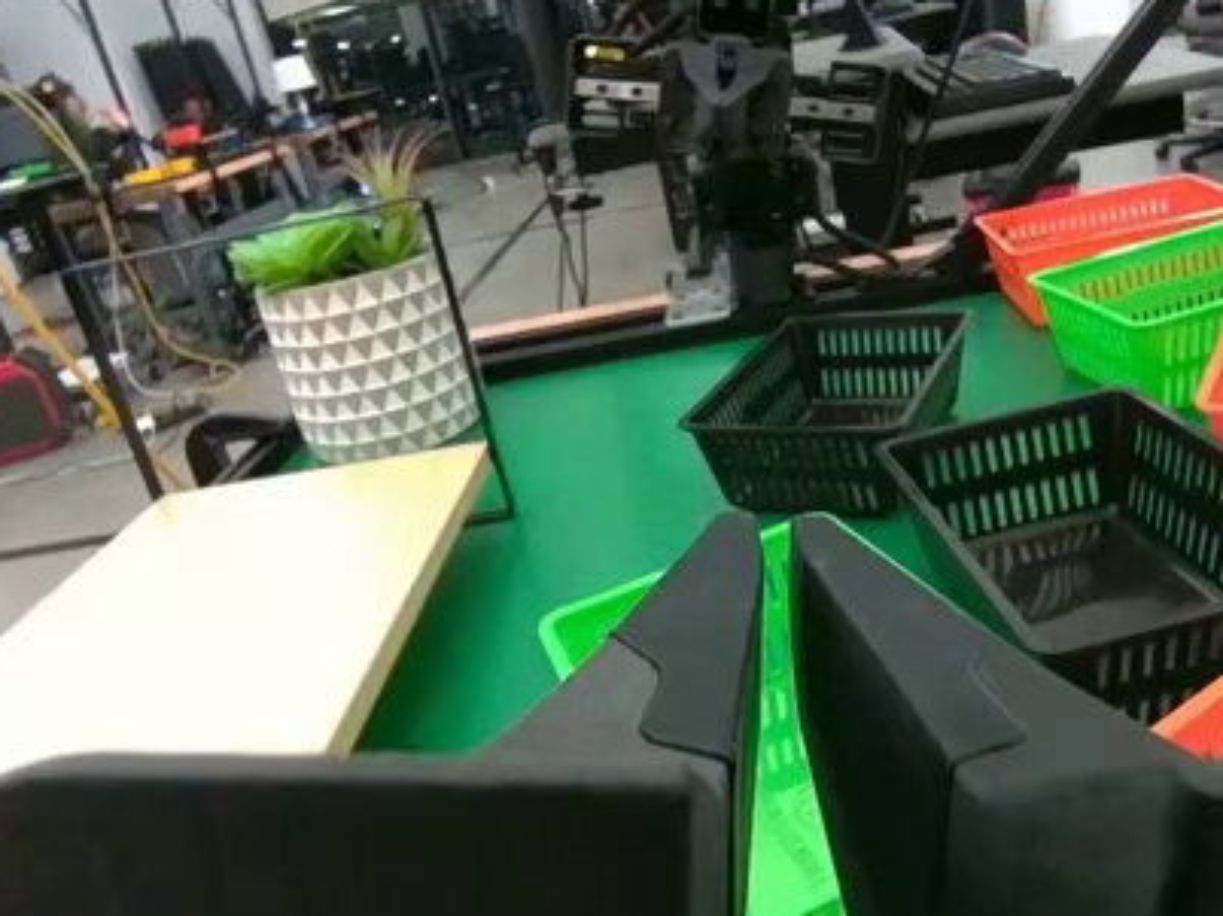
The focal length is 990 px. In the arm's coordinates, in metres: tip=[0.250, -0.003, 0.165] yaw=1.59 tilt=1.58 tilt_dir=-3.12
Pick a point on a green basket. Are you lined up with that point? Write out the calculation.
Green basket: pixel (1108, 327)
Going straight down, the gripper lands: below the image
Error right in the image ≈ 0.183 m
Error up in the image ≈ 0.378 m
Image right, in the arm's axes = (cos(yaw), sin(yaw)) = (cos(1.59), sin(1.59)) = (-0.019, 1.000)
Image up, in the arm's axes = (-sin(yaw), cos(yaw)) = (-1.000, -0.019)
Move = error right × image right + error up × image up = 0.183 × (-0.019, 1.000) + 0.378 × (-1.000, -0.019) = (-0.381, 0.176) m
New position = tip + move = (0.250, -0.003) + (-0.381, 0.176) = (-0.131, 0.173) m
Length of the move = √((-0.381)² + 0.176²) = 0.420 m
Lined up (within 0.02 m)? 0.420 ≥ 0.02, so no
